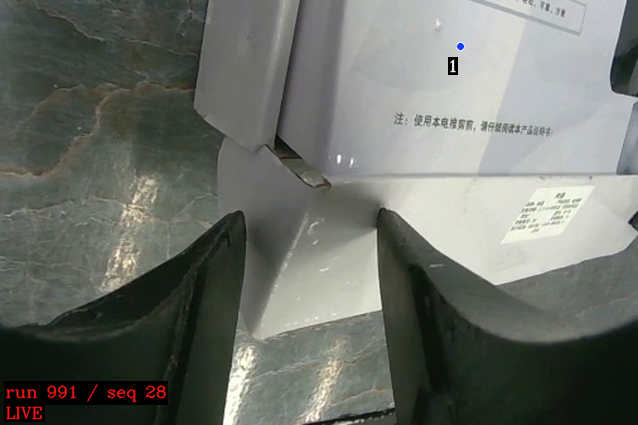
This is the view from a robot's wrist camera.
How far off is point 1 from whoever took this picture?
0.153 metres
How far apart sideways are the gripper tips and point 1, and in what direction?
0.047 metres right
